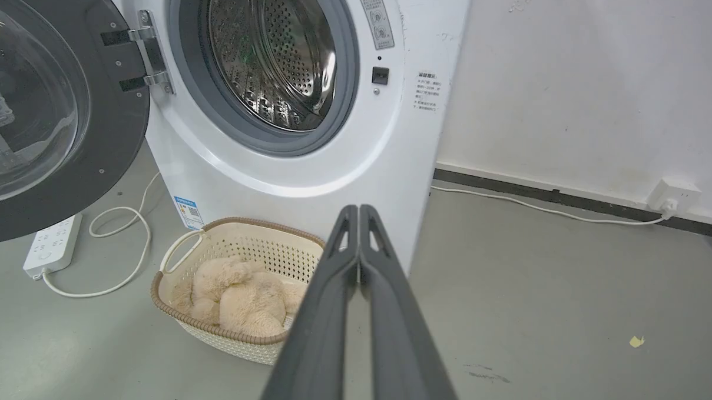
Calculate the distance from point [68, 75] to point [59, 312]. (in millimeters) No need to be exact. Spell it out.
five hundred forty-two millimetres

point [59, 312] further than 1100 millimetres from cam
Return a boolean.
false

Estimate the distance from the camera to point [429, 125]. (in millimeters) No need to be exact. Spell it out.
three hundred eighty-eight millimetres

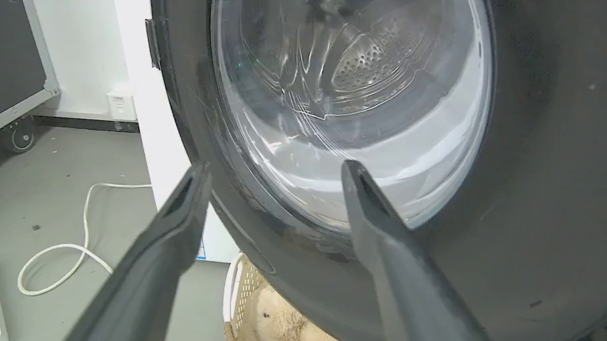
Calculate the distance from point [78, 129] to point [167, 173]. (in millimeters) No need to be exact. Spell it out.
eight hundred seventy-one millimetres

point [77, 293] further than 900 millimetres from cam
Return a boolean.
false

Estimate the distance from the camera to point [167, 173]. (in millimeters) No need to be exact. Spell it out.
five hundred forty-seven millimetres

